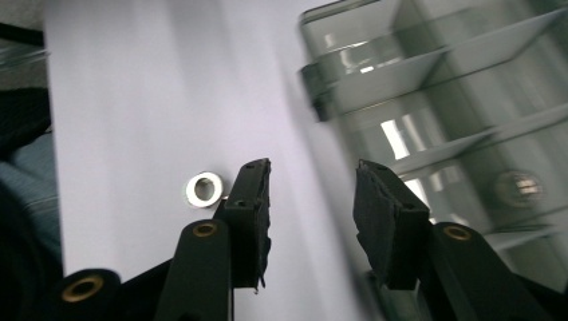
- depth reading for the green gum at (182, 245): Not in frame.
